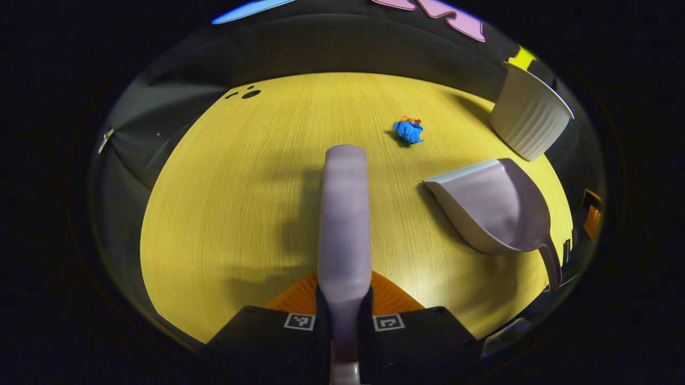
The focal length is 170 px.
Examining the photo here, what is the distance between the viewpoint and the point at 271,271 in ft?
0.437

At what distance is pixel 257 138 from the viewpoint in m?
0.214

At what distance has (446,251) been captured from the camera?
0.464 feet

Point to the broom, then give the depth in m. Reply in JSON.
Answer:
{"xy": [345, 214], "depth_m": 0.112}

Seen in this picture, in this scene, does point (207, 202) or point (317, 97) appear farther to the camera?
point (317, 97)

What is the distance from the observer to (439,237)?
5.87 inches

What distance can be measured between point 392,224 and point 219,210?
0.624ft

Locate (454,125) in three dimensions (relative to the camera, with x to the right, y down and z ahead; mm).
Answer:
(207, -150, 244)

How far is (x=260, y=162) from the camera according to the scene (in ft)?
0.629

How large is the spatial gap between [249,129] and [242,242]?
0.198 m

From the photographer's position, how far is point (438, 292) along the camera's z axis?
121 millimetres

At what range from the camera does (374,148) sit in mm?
203

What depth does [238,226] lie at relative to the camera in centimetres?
15.2

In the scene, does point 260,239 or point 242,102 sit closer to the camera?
point 260,239

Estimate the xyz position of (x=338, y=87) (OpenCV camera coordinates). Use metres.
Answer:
(-0.009, -0.260, 0.294)

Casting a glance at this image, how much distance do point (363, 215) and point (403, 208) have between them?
0.226 ft

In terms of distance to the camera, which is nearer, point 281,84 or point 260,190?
point 260,190

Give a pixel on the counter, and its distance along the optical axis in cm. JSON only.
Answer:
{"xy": [241, 187], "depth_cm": 17.4}

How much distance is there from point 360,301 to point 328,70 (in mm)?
554
